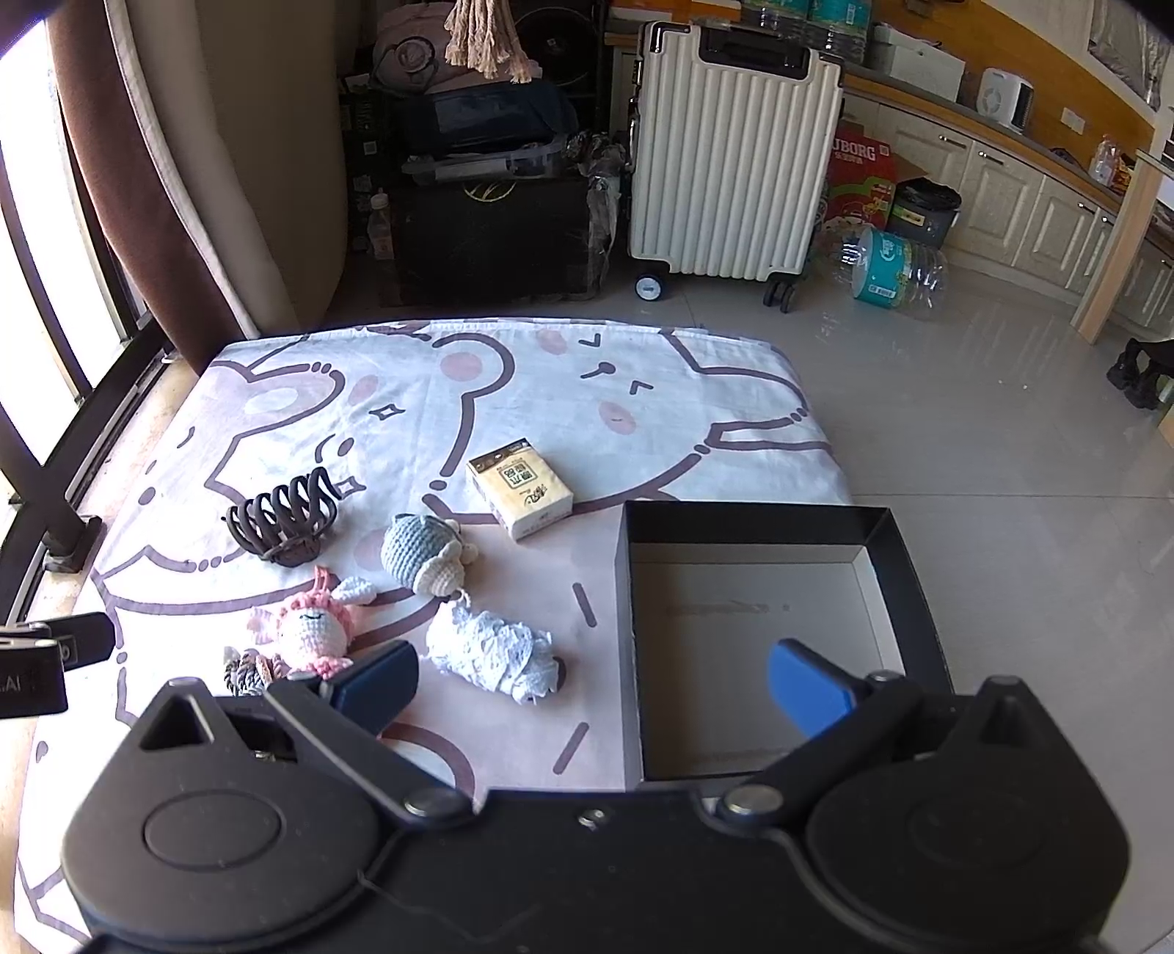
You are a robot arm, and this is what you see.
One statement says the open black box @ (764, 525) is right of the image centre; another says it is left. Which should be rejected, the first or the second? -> the second
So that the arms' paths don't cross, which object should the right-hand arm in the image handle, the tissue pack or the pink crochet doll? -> the tissue pack
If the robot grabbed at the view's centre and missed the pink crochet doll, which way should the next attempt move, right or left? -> left
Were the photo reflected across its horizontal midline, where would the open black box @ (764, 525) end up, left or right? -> right
